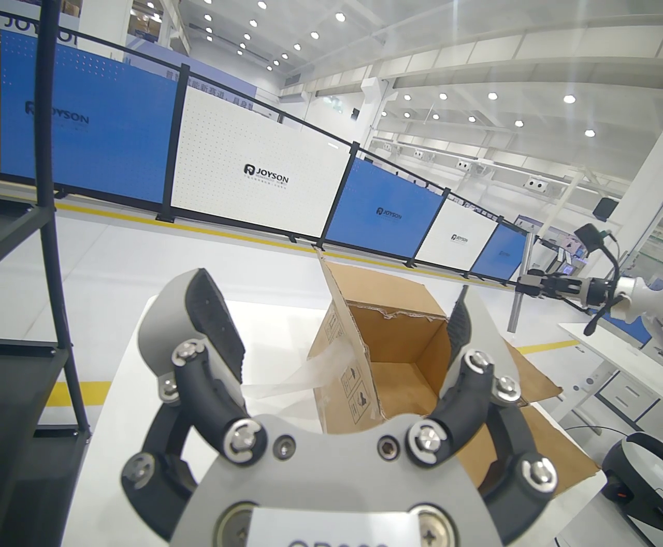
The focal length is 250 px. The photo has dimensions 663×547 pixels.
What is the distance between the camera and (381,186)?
2.801 meters

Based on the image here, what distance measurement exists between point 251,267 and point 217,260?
261 millimetres

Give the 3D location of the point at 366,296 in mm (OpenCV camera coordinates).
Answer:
(61, 45, 517)

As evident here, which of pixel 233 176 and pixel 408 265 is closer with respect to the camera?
pixel 233 176

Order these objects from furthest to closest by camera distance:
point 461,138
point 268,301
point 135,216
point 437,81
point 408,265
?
point 461,138
point 437,81
point 408,265
point 135,216
point 268,301

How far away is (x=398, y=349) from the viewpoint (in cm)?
59.9

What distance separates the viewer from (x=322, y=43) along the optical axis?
674.7cm

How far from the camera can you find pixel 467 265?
14.013 ft

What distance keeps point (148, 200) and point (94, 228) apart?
512 millimetres

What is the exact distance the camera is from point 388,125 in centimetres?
796.8

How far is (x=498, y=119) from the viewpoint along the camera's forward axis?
6719 millimetres

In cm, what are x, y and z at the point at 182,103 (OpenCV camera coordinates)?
(-117.0, -127.7, 177.0)

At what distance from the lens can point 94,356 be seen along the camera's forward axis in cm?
95.0

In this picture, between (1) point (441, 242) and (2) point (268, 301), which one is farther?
(1) point (441, 242)

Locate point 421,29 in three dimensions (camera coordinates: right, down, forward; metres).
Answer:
(1.912, -5.624, 5.300)

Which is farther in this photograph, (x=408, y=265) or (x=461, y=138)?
(x=461, y=138)

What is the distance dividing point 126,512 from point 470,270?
4.884m

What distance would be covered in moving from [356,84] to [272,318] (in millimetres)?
8902

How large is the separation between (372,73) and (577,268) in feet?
24.978

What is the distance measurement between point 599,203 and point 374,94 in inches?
251.75

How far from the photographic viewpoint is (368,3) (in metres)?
5.038

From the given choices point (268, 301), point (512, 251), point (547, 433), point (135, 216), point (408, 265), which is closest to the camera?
point (547, 433)

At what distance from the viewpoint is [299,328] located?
60.3 centimetres
